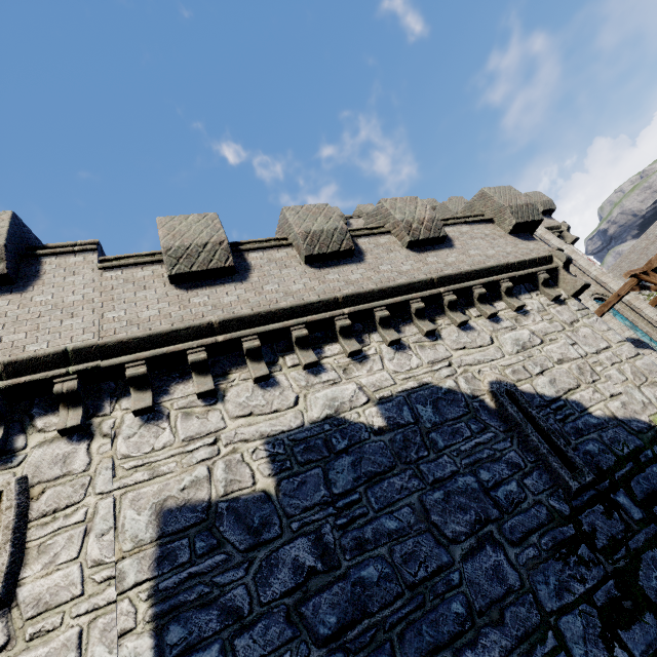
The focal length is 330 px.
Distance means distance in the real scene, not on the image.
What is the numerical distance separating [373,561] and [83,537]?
12.8 ft

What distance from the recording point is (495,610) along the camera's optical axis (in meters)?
4.49

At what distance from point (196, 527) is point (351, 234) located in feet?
24.1

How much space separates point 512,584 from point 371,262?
6.71m

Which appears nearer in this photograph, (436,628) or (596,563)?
(436,628)

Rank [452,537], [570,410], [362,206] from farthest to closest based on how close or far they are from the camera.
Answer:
[362,206] > [570,410] > [452,537]

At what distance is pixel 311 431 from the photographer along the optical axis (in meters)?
5.76

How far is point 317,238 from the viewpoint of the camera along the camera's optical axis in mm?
8031

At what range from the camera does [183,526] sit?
4.59m

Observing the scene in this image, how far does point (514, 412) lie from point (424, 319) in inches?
106

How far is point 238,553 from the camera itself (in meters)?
4.48

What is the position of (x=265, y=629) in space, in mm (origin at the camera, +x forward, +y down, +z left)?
(4027, 3694, 774)

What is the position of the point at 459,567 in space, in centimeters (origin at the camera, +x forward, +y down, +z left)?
(476, 346, -190)

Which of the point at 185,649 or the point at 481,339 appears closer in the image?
the point at 185,649

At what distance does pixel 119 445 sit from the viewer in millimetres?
5160

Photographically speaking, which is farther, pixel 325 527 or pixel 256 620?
pixel 325 527

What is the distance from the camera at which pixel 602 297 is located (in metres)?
16.9

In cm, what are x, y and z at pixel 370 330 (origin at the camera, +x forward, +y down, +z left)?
(756, 4, -96)

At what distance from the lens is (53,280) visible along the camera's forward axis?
645 centimetres

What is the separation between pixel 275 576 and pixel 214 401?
111 inches

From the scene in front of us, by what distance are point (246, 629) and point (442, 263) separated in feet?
27.4

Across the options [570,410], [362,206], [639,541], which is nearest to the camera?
[639,541]

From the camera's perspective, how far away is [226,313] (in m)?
6.59
